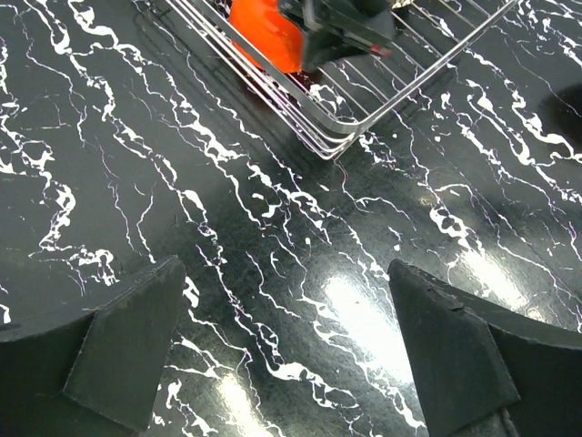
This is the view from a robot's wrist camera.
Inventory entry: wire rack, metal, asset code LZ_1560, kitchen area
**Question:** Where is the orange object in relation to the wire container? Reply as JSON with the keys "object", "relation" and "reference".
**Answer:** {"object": "orange object", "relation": "in", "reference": "wire container"}

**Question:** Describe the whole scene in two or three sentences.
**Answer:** Two dark gripper fingers reach in from the bottom corners over a shiny black surface with white marble-like veins. At the top is a metal wire rack with an orange item and a dark item in it. Bright patches of light reflect off the surface.

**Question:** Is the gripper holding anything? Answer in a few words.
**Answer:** No, it's empty.

**Question:** What's the distance from my viewpoint to the dish rack at x=400, y=68? Roughly is fine.
**Answer:** 42 centimeters

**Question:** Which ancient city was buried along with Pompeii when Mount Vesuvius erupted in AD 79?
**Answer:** Herculaneum was also buried by the eruption.

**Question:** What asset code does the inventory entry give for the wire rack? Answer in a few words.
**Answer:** LZ_1560

